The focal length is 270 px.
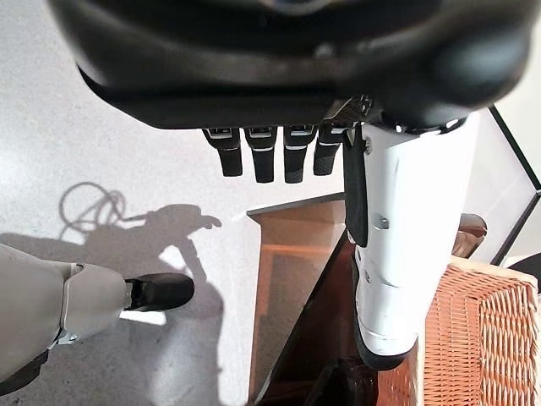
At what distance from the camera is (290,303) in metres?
0.62

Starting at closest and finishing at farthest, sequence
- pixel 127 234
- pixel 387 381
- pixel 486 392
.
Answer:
pixel 387 381 → pixel 486 392 → pixel 127 234

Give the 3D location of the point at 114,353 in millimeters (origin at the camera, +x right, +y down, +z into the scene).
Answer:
(-272, 258, 455)

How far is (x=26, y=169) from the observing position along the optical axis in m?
0.47

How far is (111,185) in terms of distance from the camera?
20.58 inches

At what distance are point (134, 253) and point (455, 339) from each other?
0.54 m

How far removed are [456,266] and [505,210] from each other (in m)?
1.26

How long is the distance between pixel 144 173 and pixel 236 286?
0.30m

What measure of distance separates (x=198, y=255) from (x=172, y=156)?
0.22 metres

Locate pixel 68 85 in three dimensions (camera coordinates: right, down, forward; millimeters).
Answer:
(-412, -222, 535)

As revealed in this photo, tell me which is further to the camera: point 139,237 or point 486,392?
point 139,237

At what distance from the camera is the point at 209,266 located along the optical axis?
1.857 feet

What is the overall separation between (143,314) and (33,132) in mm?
382

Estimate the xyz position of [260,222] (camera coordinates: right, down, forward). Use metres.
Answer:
(-0.040, 0.056, 0.648)

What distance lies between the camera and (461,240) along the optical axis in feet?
1.53

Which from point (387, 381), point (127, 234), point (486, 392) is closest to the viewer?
point (387, 381)

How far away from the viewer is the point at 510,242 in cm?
108.6

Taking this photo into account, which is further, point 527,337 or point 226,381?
point 226,381

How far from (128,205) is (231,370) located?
377mm

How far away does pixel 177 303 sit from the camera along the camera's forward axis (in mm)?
499

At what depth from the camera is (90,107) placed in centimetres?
54.2

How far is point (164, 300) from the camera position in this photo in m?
0.47

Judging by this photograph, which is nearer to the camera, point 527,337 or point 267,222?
point 527,337
